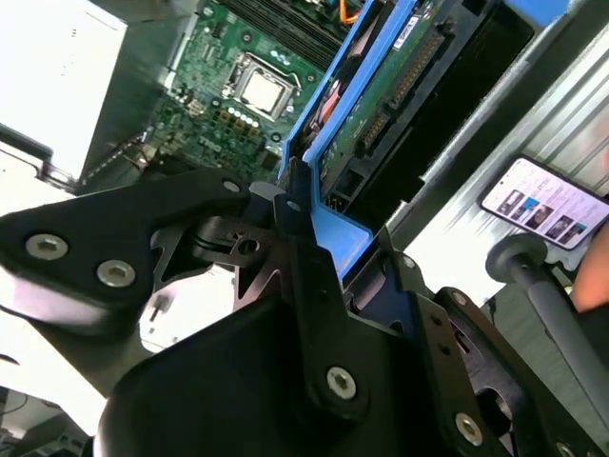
Operator: At what distance from the camera does the spot at [350, 128] appear, in m?
Robot: 0.140 metres
Operator: How far do you reckon the spot at [265, 427] is from the spot at [319, 268], in m?
Robot: 0.040 metres
Operator: I want to know how far the spot at [556, 57] is from the camera. Use m.
Robot: 0.236 metres
Operator: Please compute the straight-line distance between the spot at [350, 128] and the spot at [429, 321]. Use m.
Robot: 0.076 metres
Operator: The spot at [265, 427] and the spot at [66, 35]: which is further from the camera?
Robot: the spot at [66, 35]
Operator: For this image, determine the depth of the spot at [429, 321]. Use m.
Robot: 0.096 metres
Operator: depth of the spot at [319, 268]
Use m.
Robot: 0.092 metres
